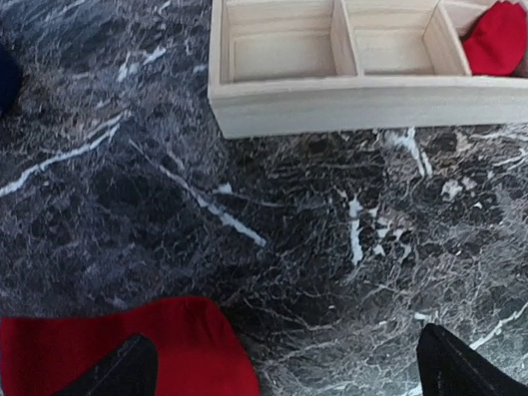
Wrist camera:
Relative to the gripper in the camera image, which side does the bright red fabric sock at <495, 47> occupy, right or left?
right
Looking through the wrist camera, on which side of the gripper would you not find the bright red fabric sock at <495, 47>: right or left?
left
